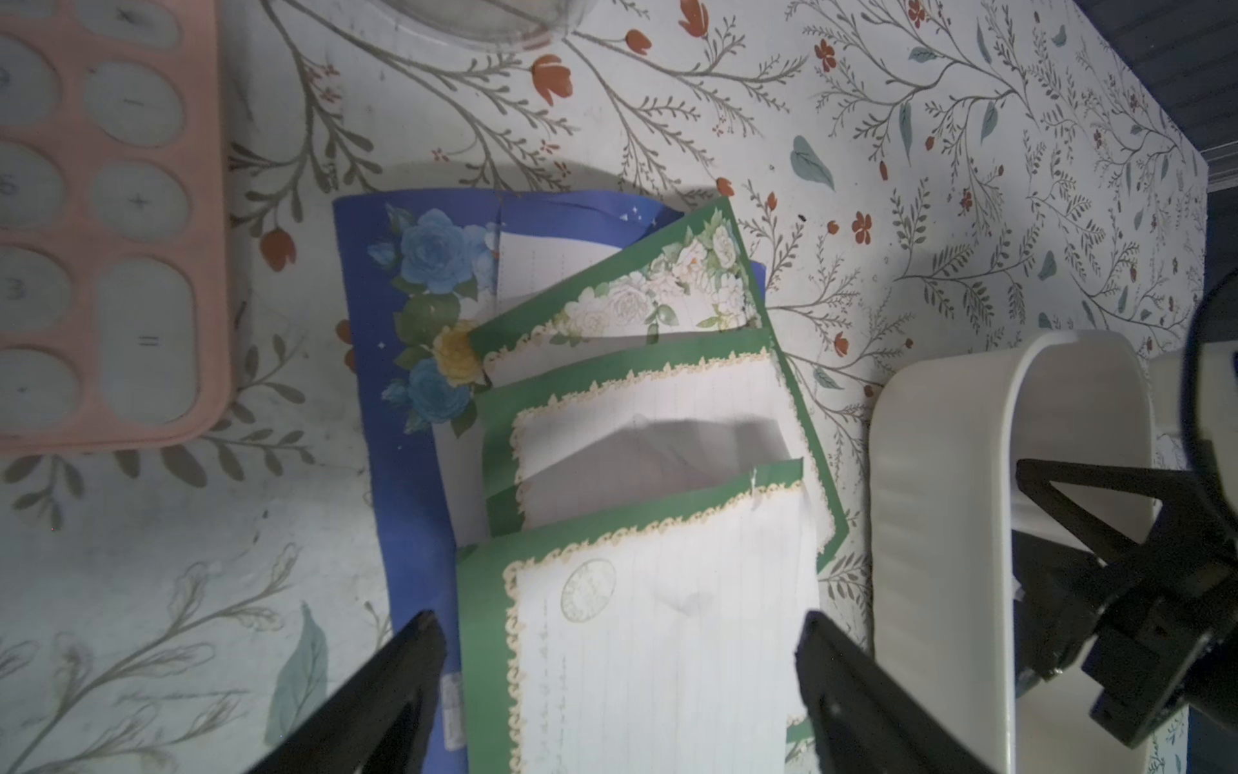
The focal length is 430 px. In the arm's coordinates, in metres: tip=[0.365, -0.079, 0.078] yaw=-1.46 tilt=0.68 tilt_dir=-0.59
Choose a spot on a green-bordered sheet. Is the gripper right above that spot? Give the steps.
Green-bordered sheet: pixel (634, 614)
Spot straight below the gripper: (559, 571)
Gap right in the picture ≈ 0.026 m
Gap up in the picture ≈ -0.018 m
Picture right, in the arm's axes = (cos(yaw), sin(yaw)) = (cos(-1.46), sin(-1.46)) = (0.111, -0.994)
Picture up, in the arm's axes = (-sin(yaw), cos(yaw)) = (0.994, 0.111)
Move = gap right × picture right + gap up × picture up = 0.026 × (0.111, -0.994) + (-0.018) × (0.994, 0.111) = (-0.015, -0.028) m
Target = tip + move = (0.365, -0.079) + (-0.015, -0.028) = (0.350, -0.107) m
Length of the move = √((-0.015)² + (-0.028)²) = 0.032 m
Lined up (within 0.02 m)? 0.032 ≥ 0.02, so no
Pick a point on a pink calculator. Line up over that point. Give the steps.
Pink calculator: pixel (113, 221)
Spot straight below the gripper: (559, 571)
Gap right in the picture ≈ -0.099 m
Gap up in the picture ≈ 0.085 m
Picture right, in the arm's axes = (cos(yaw), sin(yaw)) = (cos(-1.46), sin(-1.46)) = (0.111, -0.994)
Picture up, in the arm's axes = (-sin(yaw), cos(yaw)) = (0.994, 0.111)
Move = gap right × picture right + gap up × picture up = -0.099 × (0.111, -0.994) + 0.085 × (0.994, 0.111) = (0.074, 0.108) m
Target = tip + move = (0.365, -0.079) + (0.074, 0.108) = (0.439, 0.029) m
Length of the move = √(0.074² + 0.108²) = 0.131 m
Lined up to begin with (within 0.02 m)? 0.131 ≥ 0.02, so no
